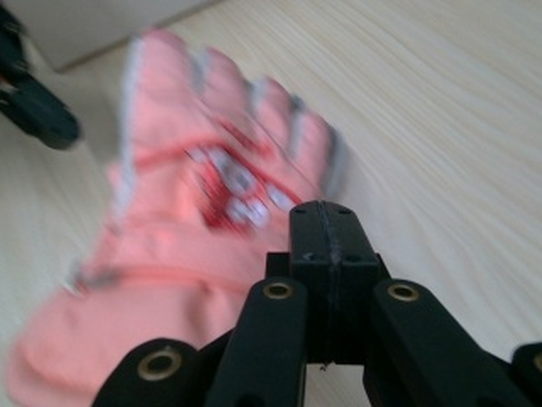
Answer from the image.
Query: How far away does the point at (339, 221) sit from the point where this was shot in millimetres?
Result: 94 millimeters.
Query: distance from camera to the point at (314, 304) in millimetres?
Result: 76 millimeters.
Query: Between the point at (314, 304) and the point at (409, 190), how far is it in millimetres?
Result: 183 millimeters.
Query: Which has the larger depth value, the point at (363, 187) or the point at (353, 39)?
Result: The point at (353, 39).
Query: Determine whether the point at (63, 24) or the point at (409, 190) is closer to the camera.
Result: The point at (409, 190).
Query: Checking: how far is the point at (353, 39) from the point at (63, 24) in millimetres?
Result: 238 millimeters.
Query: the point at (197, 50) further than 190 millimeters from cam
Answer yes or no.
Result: Yes.
